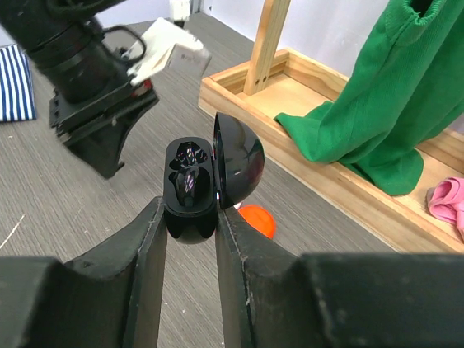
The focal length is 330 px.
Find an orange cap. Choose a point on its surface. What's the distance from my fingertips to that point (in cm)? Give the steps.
Where the fingertips would meet: pixel (191, 205), depth ≈ 14.9 cm
Orange cap: pixel (255, 215), depth ≈ 36.8 cm
Ahead = object depth − fingertip depth = 36.8 − 14.9 = 21.9 cm
Right of the fingertips ≈ 7.0 cm
Down from the fingertips ≈ 3.8 cm
Total distance = √(ahead² + right² + down²) = √(21.9² + 7.0² + 3.8²) = 23.3 cm
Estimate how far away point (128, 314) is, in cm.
6.5
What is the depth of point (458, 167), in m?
0.49
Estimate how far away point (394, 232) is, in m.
0.37
